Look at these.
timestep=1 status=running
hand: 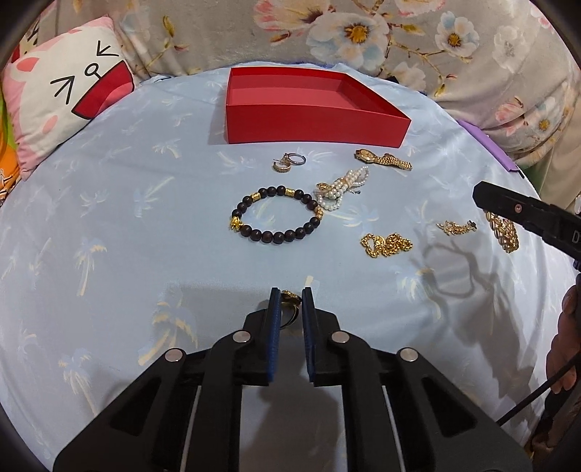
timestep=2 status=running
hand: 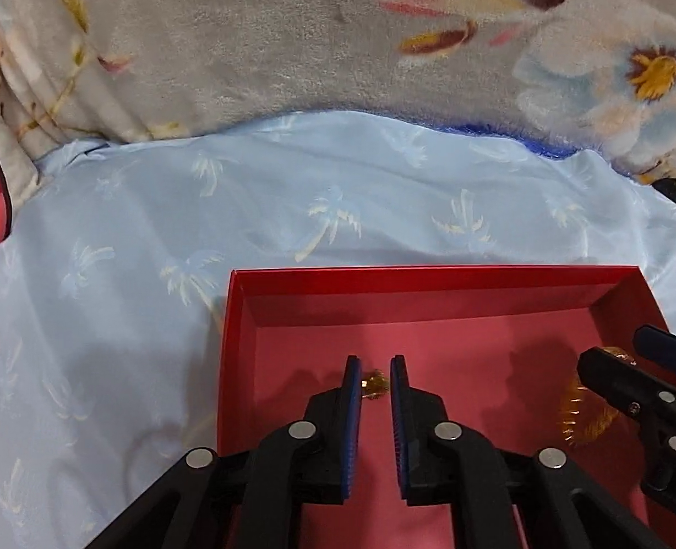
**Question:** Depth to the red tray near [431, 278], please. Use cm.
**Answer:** 15.1 centimetres.

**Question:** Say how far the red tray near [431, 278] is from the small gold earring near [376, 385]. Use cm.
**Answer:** 5.8 centimetres.

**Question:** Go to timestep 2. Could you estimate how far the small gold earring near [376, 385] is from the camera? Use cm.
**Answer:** 15.8 centimetres.

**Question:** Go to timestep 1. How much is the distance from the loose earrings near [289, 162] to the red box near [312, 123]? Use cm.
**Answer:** 6.3 centimetres.

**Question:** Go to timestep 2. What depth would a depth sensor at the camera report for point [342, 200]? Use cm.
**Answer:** 21.0 centimetres.

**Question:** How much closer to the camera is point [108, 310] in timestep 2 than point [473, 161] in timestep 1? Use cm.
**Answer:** 17.0 centimetres.

